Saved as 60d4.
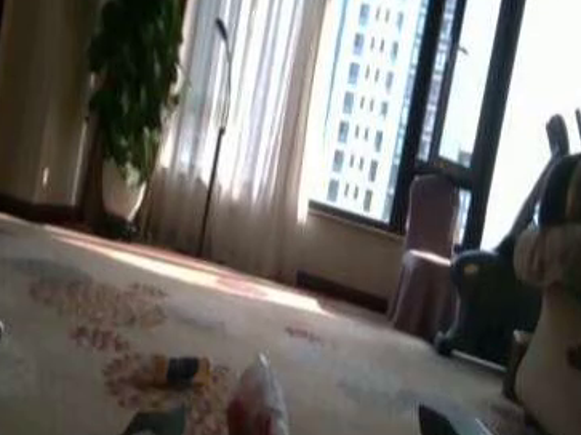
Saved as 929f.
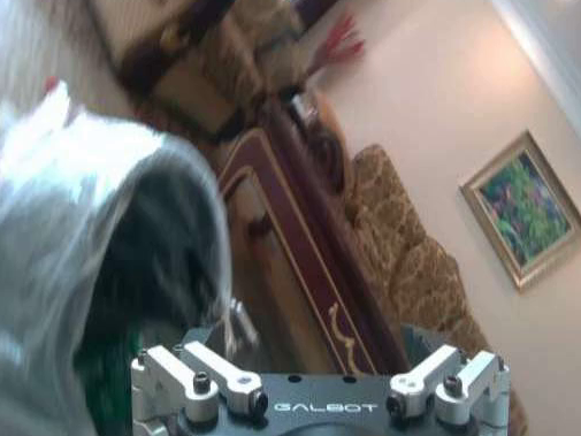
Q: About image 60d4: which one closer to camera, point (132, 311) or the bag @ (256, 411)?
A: bag @ (256, 411)
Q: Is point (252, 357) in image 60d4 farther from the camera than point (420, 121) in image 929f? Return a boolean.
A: False
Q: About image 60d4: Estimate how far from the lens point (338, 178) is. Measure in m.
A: 4.29
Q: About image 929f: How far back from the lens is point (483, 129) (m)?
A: 2.82
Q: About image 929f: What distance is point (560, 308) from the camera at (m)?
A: 2.41
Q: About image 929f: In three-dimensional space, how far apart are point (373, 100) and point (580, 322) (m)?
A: 1.91
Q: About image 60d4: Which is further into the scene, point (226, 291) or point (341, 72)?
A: point (341, 72)
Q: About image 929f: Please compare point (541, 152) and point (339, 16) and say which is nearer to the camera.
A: point (541, 152)
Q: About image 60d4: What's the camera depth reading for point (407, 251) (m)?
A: 3.79
